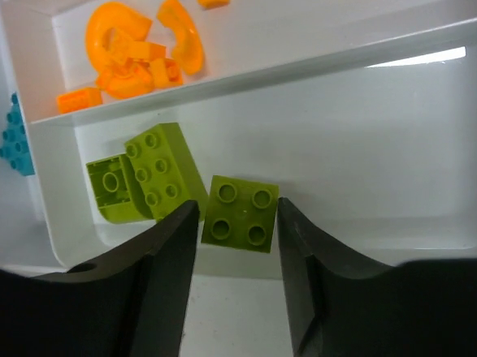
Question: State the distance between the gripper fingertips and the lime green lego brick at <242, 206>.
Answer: 0.1 in

